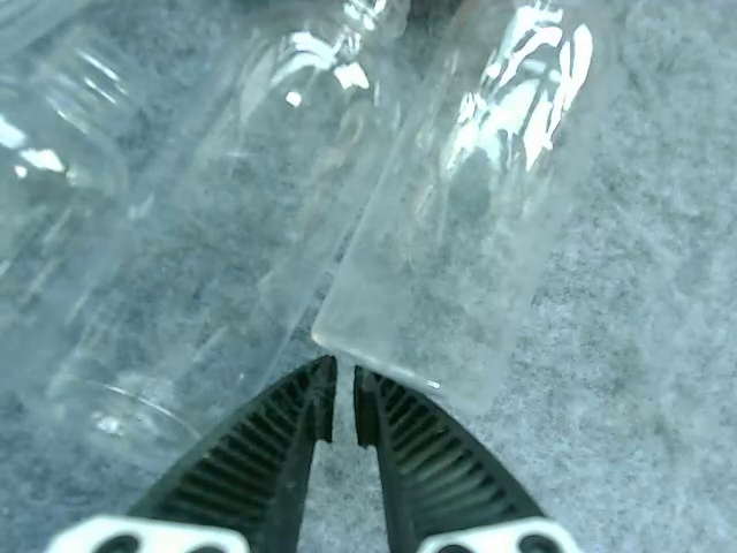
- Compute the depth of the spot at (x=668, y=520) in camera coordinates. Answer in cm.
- It's 14.4 centimetres away.
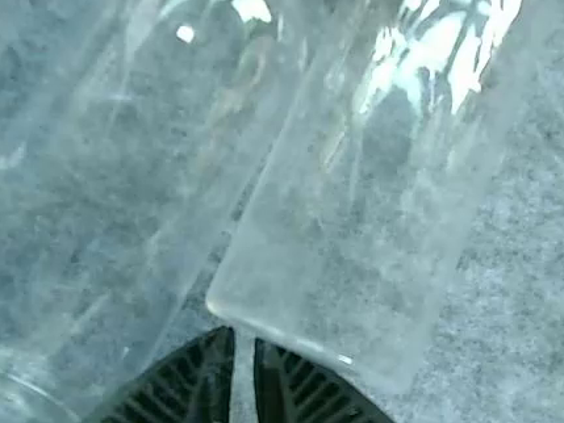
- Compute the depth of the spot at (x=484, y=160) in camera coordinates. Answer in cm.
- It's 14.4 centimetres away.
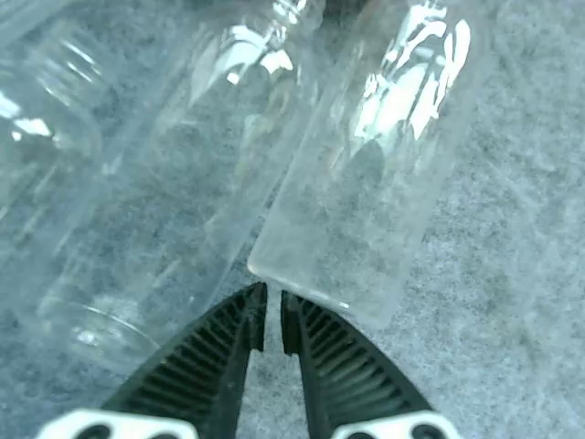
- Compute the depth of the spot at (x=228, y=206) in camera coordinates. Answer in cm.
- It's 12.9 centimetres away.
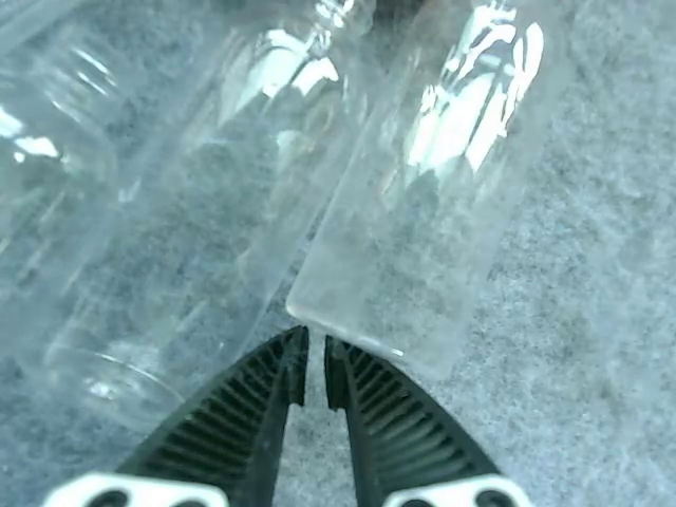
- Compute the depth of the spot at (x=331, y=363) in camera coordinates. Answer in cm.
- It's 11.1 centimetres away.
